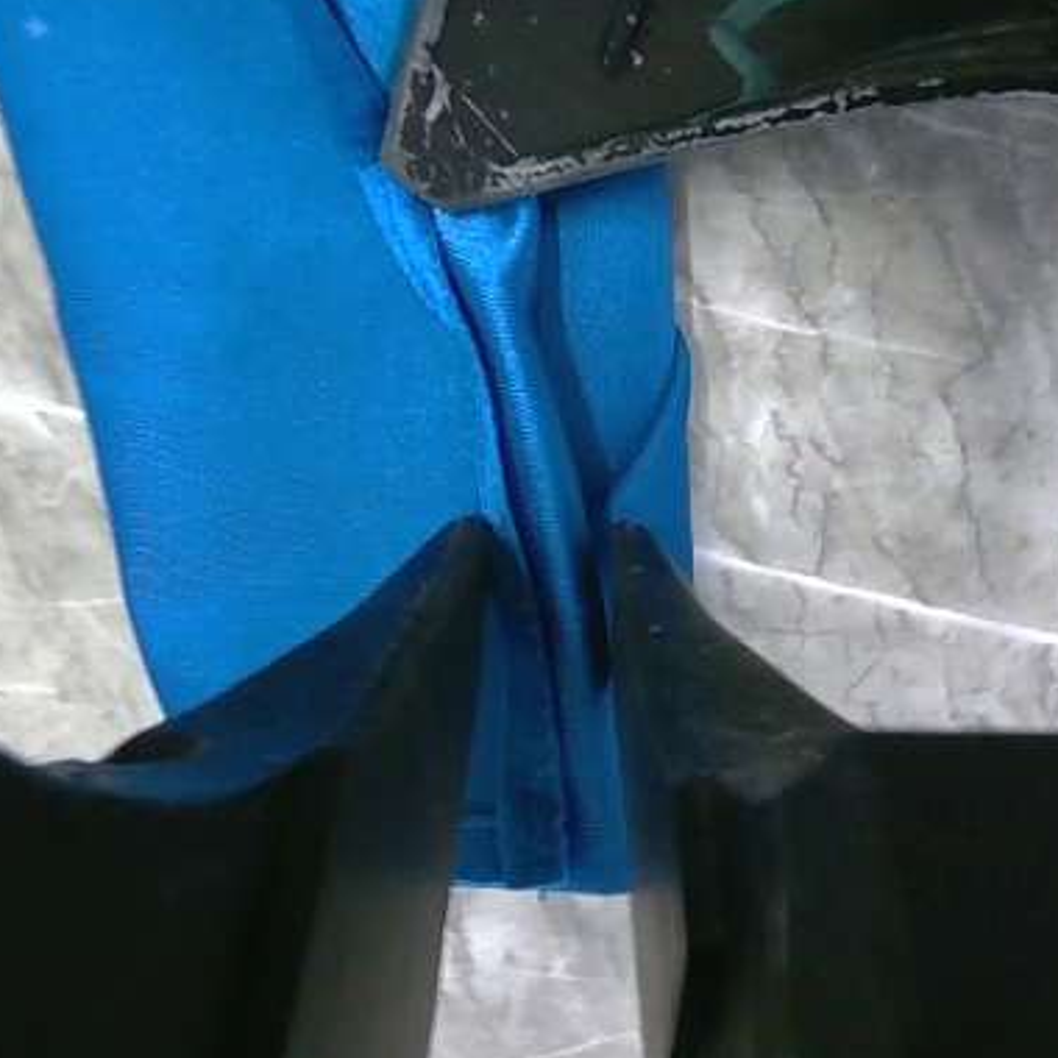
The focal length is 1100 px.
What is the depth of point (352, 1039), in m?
0.082
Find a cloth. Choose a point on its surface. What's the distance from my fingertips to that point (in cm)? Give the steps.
Where the fingertips would meet: pixel (541, 550), depth ≈ 14.9 cm
Cloth: pixel (327, 366), depth ≈ 15.9 cm
Forward = object depth − fingertip depth = 15.9 − 14.9 = 1.0 cm
Right of the fingertips ≈ -3.2 cm
Down from the fingertips ≈ -2.5 cm
Total distance = √(forward² + right² + down²) = √(1.0² + (-3.2)² + (-2.5)²) = 4.2 cm
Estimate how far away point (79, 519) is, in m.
0.176
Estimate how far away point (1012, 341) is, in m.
0.167
